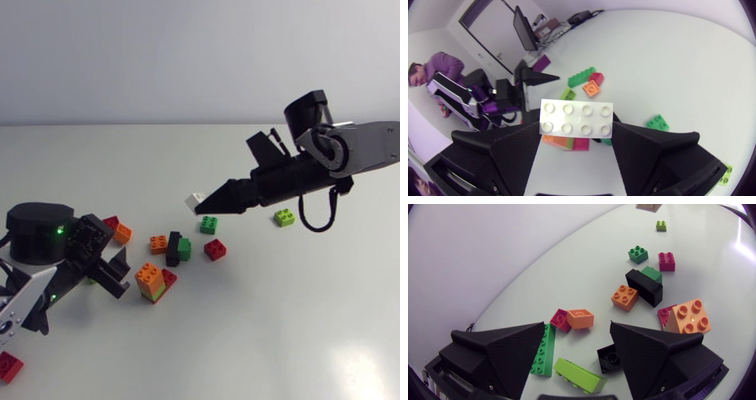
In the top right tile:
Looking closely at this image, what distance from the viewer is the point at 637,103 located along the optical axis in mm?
230

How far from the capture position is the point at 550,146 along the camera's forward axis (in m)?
0.299

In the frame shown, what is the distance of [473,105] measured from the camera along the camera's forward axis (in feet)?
0.712

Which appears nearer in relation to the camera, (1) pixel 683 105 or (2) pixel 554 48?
(1) pixel 683 105

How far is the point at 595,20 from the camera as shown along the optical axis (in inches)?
27.32

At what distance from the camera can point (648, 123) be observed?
174 mm

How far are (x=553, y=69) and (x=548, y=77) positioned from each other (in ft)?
1.013

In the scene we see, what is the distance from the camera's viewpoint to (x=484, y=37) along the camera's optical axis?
184.9cm

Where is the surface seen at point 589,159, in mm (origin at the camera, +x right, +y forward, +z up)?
(24, 218, -133)

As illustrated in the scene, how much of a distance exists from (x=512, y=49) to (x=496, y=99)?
2.581 meters

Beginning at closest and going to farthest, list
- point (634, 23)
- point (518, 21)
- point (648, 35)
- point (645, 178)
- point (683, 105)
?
point (645, 178)
point (683, 105)
point (648, 35)
point (634, 23)
point (518, 21)

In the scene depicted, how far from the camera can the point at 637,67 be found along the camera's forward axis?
0.937 feet

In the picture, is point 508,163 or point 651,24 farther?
point 651,24

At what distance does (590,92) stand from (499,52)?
8.724 feet

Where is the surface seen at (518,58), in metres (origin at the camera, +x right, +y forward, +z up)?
(-1.289, 2.404, 0.733)

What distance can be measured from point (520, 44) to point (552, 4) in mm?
1249

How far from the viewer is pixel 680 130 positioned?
145 mm

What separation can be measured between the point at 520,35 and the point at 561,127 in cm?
129.5

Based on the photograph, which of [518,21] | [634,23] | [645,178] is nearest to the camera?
[645,178]

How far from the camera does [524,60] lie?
48.96 inches

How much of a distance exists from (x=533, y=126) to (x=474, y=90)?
0.678ft

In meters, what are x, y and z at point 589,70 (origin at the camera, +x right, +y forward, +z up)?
(0.035, 0.363, 0.061)

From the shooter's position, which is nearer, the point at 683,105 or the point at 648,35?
the point at 683,105
